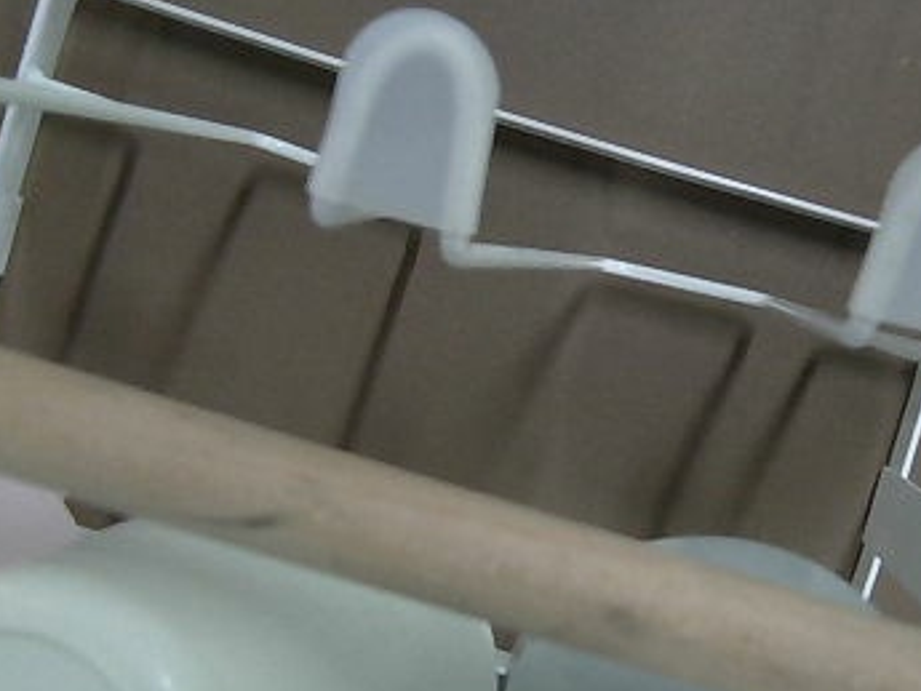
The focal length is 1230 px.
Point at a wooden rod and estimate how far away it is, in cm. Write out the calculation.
Pixel: (113, 444)
Edge pixels: (440, 604), (473, 494)
Size in pixels = sqrt((473 - 440)^2 + (604 - 494)^2) = 115 px
Physical size: about 1.3 cm
Depth = focal length * physical size / size in pixels = 1230 * 1.3 / 115 = 13.9 cm
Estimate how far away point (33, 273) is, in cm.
30.5
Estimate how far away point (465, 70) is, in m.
0.15
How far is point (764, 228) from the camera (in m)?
0.30
